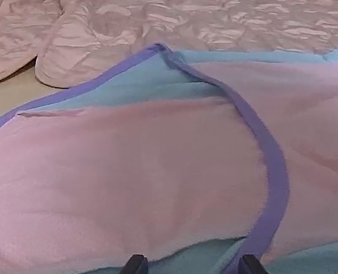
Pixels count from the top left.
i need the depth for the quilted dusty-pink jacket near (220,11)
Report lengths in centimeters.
52.5 centimeters, roughly.

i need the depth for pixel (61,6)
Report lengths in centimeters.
50.8 centimeters, roughly.

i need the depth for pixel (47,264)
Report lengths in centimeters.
17.5 centimeters, roughly.

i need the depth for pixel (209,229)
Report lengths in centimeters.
19.6 centimeters, roughly.

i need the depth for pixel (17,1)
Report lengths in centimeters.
58.9 centimeters, roughly.

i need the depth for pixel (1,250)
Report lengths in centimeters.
18.3 centimeters, roughly.

